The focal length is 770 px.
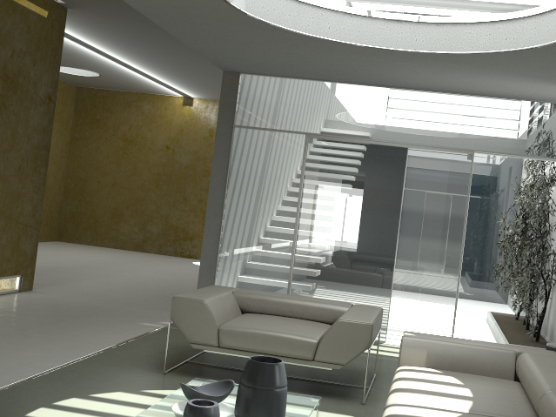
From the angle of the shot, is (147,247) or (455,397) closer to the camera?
(455,397)

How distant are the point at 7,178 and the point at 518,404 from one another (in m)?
6.16

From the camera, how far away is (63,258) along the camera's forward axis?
13.1 meters

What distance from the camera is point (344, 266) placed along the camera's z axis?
814cm

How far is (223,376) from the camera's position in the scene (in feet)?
19.1

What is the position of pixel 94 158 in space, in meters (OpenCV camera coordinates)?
(-3.84, -1.06, 16.48)

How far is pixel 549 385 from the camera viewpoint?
12.4 ft

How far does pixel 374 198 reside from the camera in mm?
8091

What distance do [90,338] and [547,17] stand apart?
14.8 feet

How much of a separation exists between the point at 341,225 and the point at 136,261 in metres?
6.78

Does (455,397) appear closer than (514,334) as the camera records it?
Yes

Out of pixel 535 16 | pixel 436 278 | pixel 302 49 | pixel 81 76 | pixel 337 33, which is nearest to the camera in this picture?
pixel 535 16

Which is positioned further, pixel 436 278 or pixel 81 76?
pixel 81 76

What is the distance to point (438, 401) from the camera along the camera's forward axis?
3.88m

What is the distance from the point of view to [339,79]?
8088 millimetres

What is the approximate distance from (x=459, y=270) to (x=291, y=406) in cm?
398

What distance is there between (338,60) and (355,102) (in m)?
1.18

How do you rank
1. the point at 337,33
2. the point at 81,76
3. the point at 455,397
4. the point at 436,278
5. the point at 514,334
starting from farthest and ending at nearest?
the point at 81,76, the point at 514,334, the point at 436,278, the point at 337,33, the point at 455,397

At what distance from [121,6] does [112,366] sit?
452cm

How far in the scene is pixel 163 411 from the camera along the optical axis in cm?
402

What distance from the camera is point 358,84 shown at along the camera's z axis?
819cm

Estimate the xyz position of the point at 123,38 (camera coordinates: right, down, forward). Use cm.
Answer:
(-209, -230, 1058)

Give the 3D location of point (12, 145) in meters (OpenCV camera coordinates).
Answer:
(-2.81, -0.67, 8.39)
